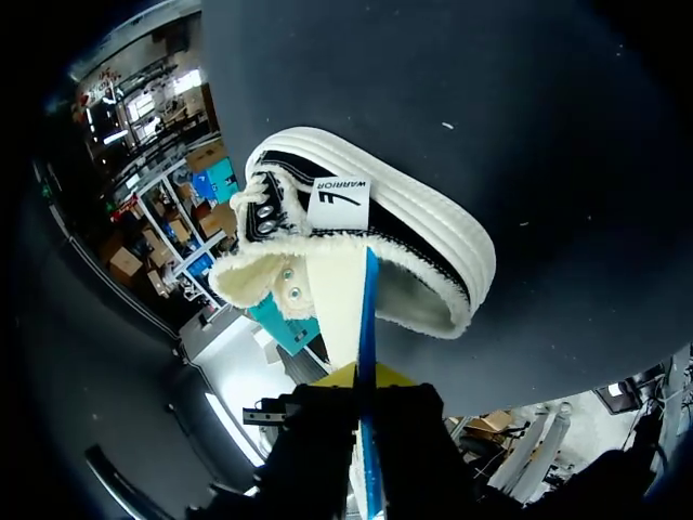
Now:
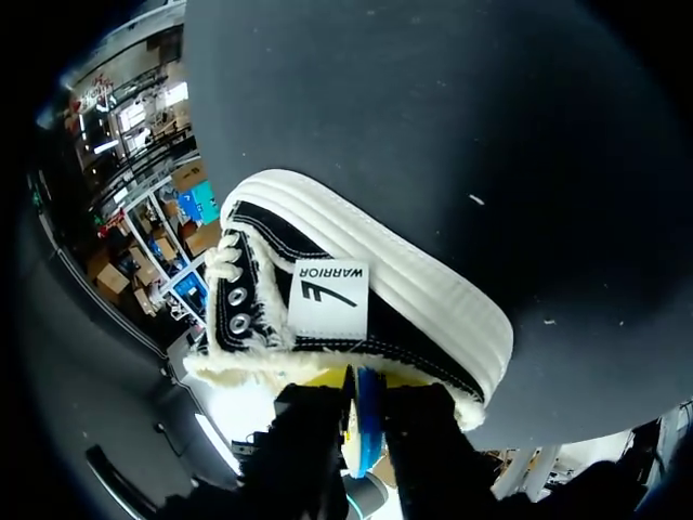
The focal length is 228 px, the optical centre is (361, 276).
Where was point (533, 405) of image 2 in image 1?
[528, 335]
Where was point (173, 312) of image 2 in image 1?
[186, 293]
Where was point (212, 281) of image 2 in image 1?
[243, 205]
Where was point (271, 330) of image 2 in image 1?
[292, 225]
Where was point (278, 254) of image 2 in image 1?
[300, 181]
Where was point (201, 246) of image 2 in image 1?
[215, 226]
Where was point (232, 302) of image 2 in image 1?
[260, 215]
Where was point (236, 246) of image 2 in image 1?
[263, 182]
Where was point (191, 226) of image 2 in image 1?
[205, 208]
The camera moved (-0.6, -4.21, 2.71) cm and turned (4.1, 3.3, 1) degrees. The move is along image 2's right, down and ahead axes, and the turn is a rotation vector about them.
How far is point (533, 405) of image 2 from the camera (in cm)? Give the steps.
In image 1: (528, 335)
Lens distortion: too large to triangulate
Depth: about 11.1 cm
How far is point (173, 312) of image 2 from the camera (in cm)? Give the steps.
In image 1: (186, 293)
Lens distortion: too large to triangulate
Depth: about 253.1 cm
